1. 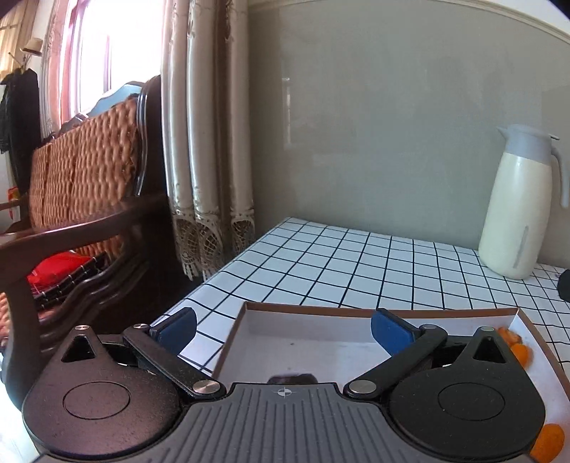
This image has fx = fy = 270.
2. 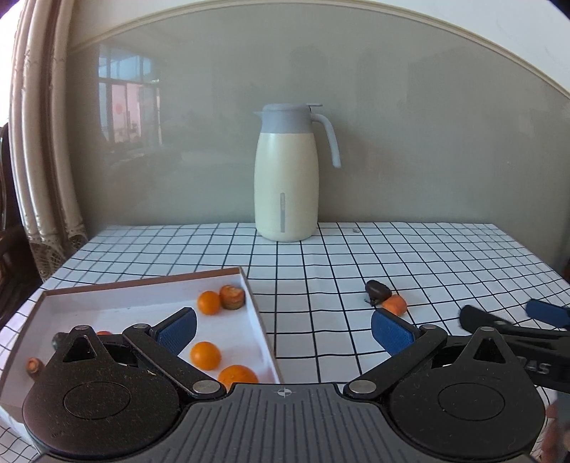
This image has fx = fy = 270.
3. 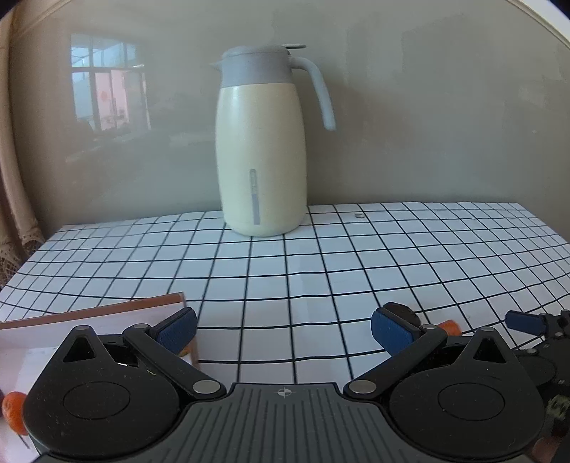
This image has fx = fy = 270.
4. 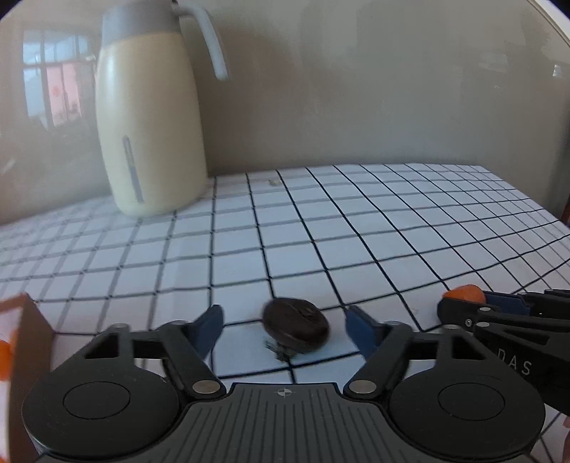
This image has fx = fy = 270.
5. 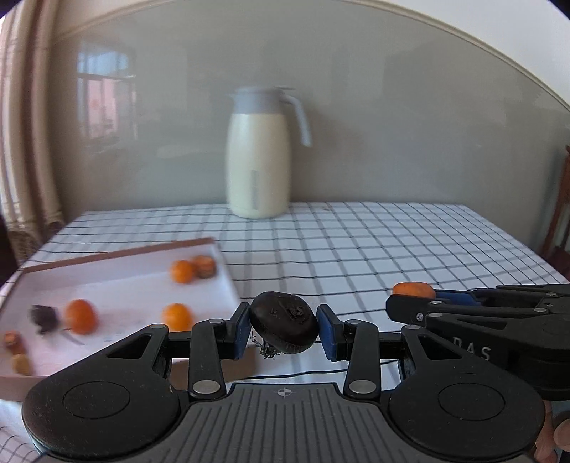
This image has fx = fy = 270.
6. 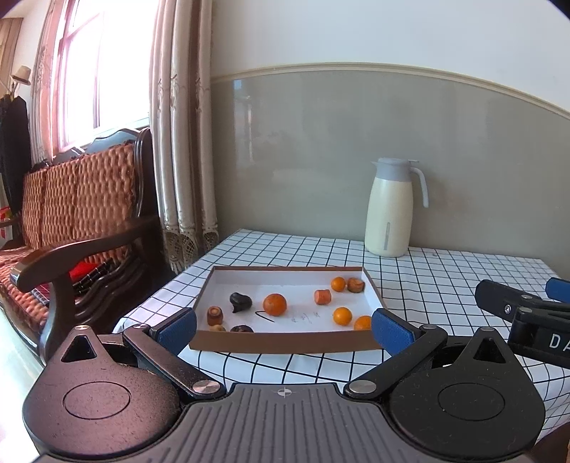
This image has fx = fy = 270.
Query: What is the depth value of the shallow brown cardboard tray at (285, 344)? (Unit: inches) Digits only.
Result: 15.0
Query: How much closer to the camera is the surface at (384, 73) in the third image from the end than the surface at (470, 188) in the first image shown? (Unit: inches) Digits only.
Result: 3.6
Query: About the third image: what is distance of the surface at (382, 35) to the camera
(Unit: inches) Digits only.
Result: 13.1
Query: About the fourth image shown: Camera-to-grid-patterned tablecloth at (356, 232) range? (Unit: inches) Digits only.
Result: 10.3
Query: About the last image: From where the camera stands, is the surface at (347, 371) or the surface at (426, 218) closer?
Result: surface at (347, 371)
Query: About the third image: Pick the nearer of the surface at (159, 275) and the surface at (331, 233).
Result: surface at (159, 275)
